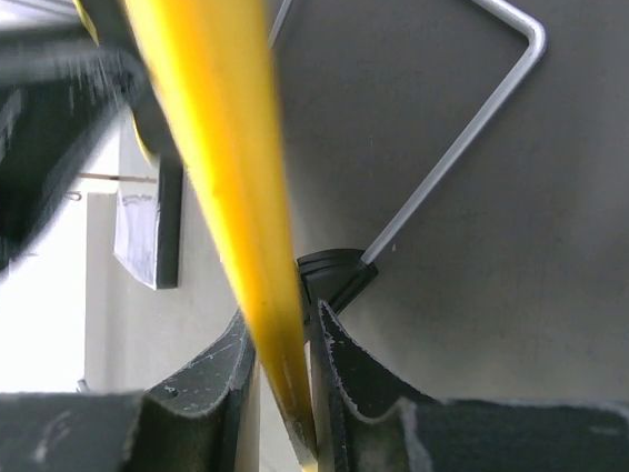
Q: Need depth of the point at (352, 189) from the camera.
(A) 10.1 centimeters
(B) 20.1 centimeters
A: B
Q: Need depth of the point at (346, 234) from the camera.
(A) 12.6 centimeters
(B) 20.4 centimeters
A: B
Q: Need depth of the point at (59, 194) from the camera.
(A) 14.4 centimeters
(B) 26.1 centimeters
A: A
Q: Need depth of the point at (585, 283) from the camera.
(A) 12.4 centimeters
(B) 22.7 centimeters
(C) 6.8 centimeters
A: A
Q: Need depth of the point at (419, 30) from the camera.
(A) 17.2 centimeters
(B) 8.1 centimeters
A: A
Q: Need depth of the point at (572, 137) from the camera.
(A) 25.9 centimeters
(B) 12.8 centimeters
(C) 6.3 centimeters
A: B
